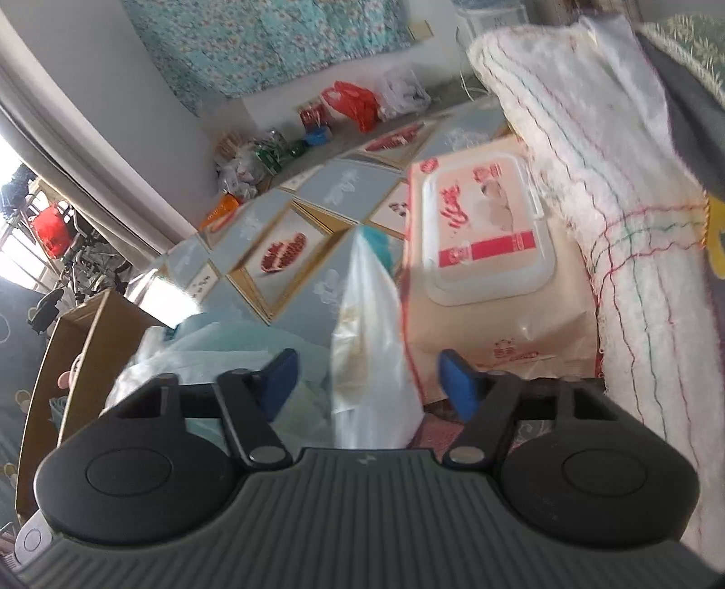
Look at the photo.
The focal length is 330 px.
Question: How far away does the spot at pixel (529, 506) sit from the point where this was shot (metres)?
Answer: 0.044 metres.

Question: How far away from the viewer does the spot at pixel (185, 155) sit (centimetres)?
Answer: 148.1 centimetres.

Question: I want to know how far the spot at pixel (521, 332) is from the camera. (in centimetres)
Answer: 15.8 centimetres.

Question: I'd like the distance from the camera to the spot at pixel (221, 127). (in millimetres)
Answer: 1629 millimetres.

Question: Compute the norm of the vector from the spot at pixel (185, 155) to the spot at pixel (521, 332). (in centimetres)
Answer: 178.9 centimetres.

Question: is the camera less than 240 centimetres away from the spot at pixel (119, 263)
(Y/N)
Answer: Y.

